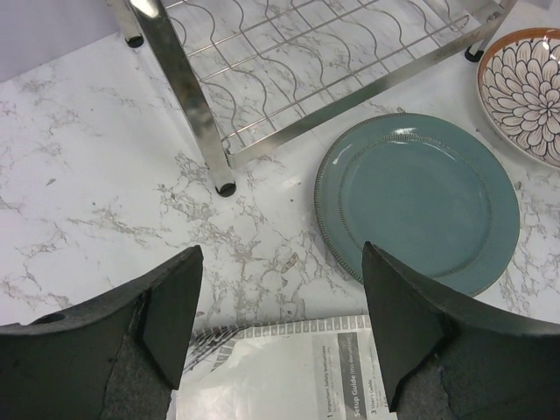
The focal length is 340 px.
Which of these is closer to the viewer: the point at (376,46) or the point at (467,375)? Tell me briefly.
The point at (467,375) sits closer.

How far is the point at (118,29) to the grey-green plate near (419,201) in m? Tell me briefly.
It comes to 0.462 metres.

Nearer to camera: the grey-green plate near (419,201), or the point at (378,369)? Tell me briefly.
That's the point at (378,369).

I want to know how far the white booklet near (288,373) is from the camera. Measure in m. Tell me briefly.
The white booklet near (288,373) sits about 0.316 metres away.

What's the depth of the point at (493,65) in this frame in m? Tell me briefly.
The camera is 0.433 metres from the point at (493,65).

